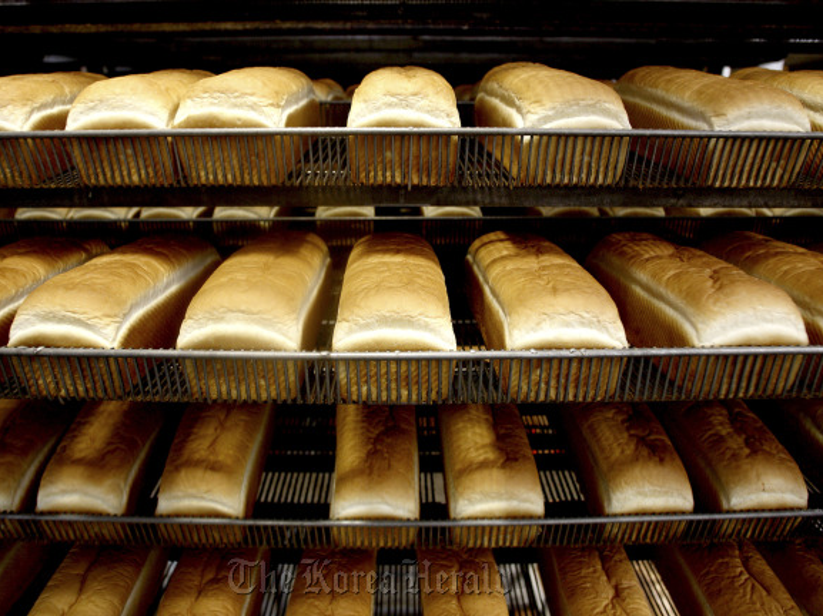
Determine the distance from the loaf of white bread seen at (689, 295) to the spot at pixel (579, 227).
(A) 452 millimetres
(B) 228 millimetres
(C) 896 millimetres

B

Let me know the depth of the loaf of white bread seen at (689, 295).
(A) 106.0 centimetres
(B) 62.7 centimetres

B

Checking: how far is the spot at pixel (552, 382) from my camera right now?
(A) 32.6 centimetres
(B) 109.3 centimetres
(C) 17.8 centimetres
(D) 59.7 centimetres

D

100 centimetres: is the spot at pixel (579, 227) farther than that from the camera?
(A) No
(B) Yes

A

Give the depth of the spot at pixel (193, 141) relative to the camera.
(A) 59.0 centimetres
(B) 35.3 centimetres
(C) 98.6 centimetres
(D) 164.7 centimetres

A

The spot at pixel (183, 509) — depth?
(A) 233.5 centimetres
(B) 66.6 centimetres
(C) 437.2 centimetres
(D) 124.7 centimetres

B

